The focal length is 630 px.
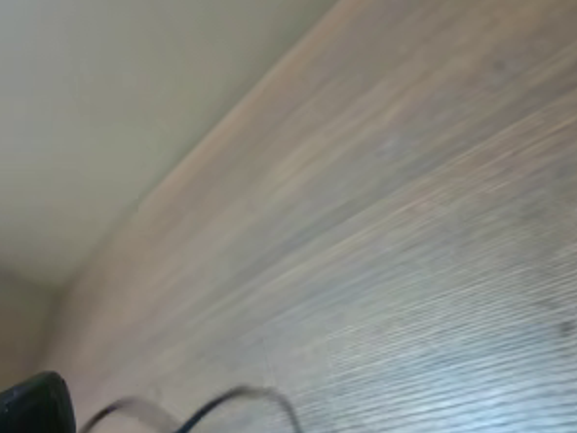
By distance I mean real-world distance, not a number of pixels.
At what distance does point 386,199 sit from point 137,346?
35.8 centimetres

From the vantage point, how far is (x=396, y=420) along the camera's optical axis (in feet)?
0.86

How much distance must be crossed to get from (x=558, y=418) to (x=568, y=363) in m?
0.02

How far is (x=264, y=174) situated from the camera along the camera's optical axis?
49.5 cm

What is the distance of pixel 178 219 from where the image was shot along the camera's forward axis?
65.0 cm

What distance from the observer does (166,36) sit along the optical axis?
594mm

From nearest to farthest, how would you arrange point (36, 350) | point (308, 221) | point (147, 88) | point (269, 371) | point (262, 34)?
point (269, 371), point (308, 221), point (262, 34), point (147, 88), point (36, 350)

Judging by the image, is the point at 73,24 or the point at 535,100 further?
the point at 73,24

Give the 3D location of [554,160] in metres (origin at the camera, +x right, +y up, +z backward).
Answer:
(0.103, 0.021, -0.233)

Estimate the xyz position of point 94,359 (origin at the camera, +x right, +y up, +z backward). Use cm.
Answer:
(-20.2, -15.1, -72.1)

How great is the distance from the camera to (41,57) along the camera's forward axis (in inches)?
25.45

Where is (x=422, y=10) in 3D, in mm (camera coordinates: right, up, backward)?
(82, 126, -374)

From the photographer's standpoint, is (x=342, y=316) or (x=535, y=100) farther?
(x=342, y=316)

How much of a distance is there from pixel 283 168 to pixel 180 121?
0.865ft

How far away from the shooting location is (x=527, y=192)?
241 mm

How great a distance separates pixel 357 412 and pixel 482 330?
7.9 centimetres

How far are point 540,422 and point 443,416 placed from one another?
46mm

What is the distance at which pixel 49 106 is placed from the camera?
70.8cm

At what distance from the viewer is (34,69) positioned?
662mm

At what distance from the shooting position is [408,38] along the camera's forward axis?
376 millimetres

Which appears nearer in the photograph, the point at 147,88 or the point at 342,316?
the point at 342,316

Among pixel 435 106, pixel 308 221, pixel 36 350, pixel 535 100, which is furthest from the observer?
pixel 36 350
